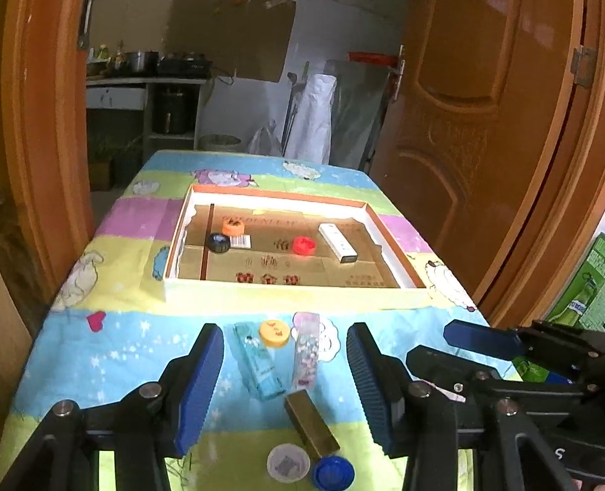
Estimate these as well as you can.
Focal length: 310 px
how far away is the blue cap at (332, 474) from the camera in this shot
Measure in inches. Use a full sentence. Seen from the camera, the blue cap at (332, 474) lies at a depth of 6.9 inches.
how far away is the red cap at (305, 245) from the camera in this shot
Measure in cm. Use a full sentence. The distance from the camera to the red cap at (305, 245) is 41.1 centimetres.
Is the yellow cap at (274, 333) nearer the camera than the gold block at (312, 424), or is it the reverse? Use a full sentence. Between the yellow cap at (274, 333) and the gold block at (312, 424), the one that comes first in depth is the gold block.
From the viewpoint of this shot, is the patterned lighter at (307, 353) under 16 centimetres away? No
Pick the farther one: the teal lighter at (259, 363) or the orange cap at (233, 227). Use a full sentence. Between the teal lighter at (259, 363) and the orange cap at (233, 227), the one lying at greater depth is the orange cap.
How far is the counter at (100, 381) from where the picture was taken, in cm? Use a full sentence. The counter at (100, 381) appears at a camera distance of 19.6 centimetres.
